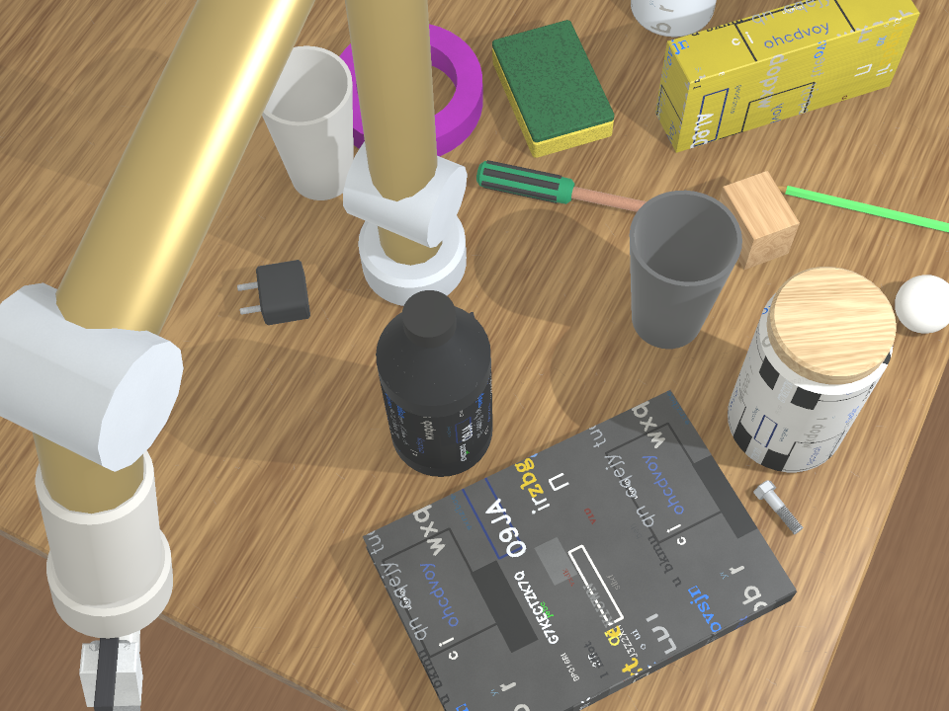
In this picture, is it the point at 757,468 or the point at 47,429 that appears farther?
the point at 757,468

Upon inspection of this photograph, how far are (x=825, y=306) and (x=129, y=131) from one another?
54.3 centimetres

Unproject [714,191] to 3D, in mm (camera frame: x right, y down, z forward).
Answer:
(176, -121, 953)

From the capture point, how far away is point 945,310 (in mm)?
867

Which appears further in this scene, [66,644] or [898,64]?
[66,644]

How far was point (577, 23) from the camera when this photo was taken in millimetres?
1026

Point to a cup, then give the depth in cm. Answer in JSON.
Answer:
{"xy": [319, 140], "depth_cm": 88.0}

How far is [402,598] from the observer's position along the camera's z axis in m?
0.80

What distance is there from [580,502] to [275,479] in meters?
0.20

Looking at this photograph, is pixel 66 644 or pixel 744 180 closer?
pixel 744 180

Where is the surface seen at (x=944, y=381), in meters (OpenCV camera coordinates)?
(0.693, 0.039, 1.918)

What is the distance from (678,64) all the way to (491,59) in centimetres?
17.0

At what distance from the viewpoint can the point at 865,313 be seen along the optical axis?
2.427 ft

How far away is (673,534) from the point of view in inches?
32.06

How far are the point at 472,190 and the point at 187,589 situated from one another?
13.80 inches

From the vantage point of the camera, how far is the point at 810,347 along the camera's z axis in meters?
0.73

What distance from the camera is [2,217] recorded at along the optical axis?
956 mm

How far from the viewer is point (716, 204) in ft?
2.70
